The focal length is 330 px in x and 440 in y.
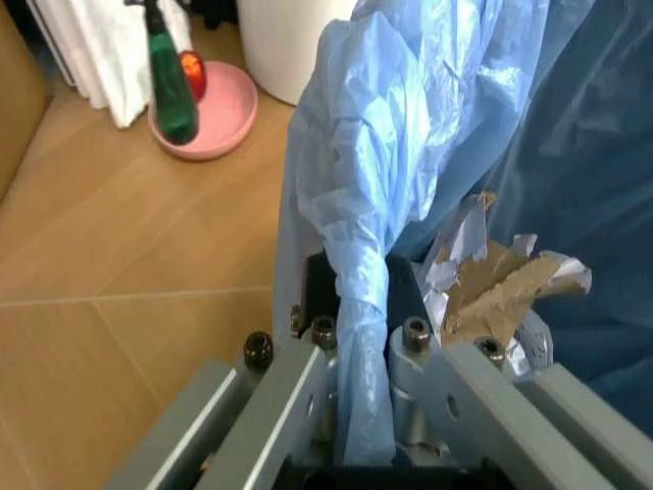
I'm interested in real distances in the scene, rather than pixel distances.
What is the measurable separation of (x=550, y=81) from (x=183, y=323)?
0.48 m

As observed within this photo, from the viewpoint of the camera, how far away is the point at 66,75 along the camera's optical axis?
0.64 m

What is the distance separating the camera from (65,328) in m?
0.48

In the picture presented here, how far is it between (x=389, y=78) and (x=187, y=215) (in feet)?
1.77

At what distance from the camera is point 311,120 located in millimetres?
118

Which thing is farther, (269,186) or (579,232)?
(269,186)

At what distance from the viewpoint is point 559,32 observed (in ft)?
0.51

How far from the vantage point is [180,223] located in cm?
56.6

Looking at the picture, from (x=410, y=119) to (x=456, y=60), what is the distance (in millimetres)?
30

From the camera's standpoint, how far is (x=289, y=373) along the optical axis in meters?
0.08

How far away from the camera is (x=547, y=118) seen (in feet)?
0.59

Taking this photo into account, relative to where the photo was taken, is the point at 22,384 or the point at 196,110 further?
the point at 196,110

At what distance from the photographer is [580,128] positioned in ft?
0.57

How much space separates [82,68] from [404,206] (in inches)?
28.25

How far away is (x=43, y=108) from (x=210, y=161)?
0.35 m

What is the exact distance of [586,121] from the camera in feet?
0.56

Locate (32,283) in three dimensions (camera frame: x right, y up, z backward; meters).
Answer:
(-0.448, -0.043, -0.502)

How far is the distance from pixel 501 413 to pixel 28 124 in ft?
2.72

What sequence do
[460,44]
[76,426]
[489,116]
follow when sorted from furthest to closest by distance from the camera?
[76,426]
[489,116]
[460,44]

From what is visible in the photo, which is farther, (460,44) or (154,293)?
(154,293)

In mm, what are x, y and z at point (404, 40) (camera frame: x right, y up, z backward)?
(26, 50, -106)

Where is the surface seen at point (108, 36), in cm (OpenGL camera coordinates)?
(-36.3, 26.5, -55.3)

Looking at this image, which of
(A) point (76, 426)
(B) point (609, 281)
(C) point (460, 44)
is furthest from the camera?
(A) point (76, 426)
